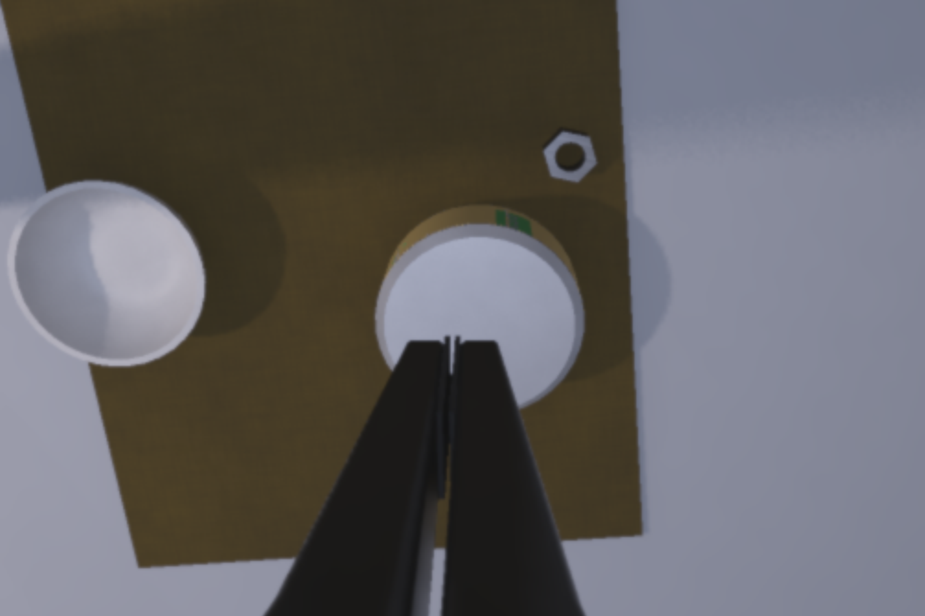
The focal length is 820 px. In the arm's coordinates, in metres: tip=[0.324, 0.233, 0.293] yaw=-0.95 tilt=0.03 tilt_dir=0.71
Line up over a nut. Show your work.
Nut: pixel (569, 170)
Spot straight below the gripper: (474, 134)
Error right in the image ≈ 0.039 m
Error up in the image ≈ -0.014 m
Image right, in the arm's axes = (cos(yaw), sin(yaw)) = (cos(-0.95), sin(-0.95)) = (0.582, -0.813)
Image up, in the arm's axes = (-sin(yaw), cos(yaw)) = (0.813, 0.582)
Move = error right × image right + error up × image up = 0.039 × (0.582, -0.813) + (-0.014) × (0.813, 0.582) = (0.011, -0.040) m
Target = tip + move = (0.324, 0.233) + (0.011, -0.040) = (0.335, 0.193) m
Distance to move = √(0.011² + (-0.040)²) = 0.041 m
Already lined up (within 0.02 m)? 0.041 ≥ 0.02, so no
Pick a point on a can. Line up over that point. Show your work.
Can: pixel (486, 293)
Spot straight below the gripper: (474, 134)
Error right in the image ≈ 0.005 m
Error up in the image ≈ -0.057 m
Image right, in the arm's axes = (cos(yaw), sin(yaw)) = (cos(-0.95), sin(-0.95)) = (0.582, -0.813)
Image up, in the arm's axes = (-sin(yaw), cos(yaw)) = (0.813, 0.582)
Move = error right × image right + error up × image up = 0.005 × (0.582, -0.813) + (-0.057) × (0.813, 0.582) = (-0.043, -0.037) m
Target = tip + move = (0.324, 0.233) + (-0.043, -0.037) = (0.281, 0.196) m
Distance to move = √((-0.043)² + (-0.037)²) = 0.057 m
Already lined up (within 0.02 m)? 0.057 ≥ 0.02, so no
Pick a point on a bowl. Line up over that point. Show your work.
Bowl: pixel (107, 273)
Spot straight below the gripper: (474, 134)
Error right in the image ≈ -0.163 m
Error up in the image ≈ -0.061 m
Image right, in the arm's axes = (cos(yaw), sin(yaw)) = (cos(-0.95), sin(-0.95)) = (0.582, -0.813)
Image up, in the arm's axes = (-sin(yaw), cos(yaw)) = (0.813, 0.582)
Move = error right × image right + error up × image up = -0.163 × (0.582, -0.813) + (-0.061) × (0.813, 0.582) = (-0.144, 0.097) m
Target = tip + move = (0.324, 0.233) + (-0.144, 0.097) = (0.180, 0.330) m
Distance to move = √((-0.144)² + 0.097²) = 0.174 m
Already lined up (within 0.02 m)? 0.174 ≥ 0.02, so no
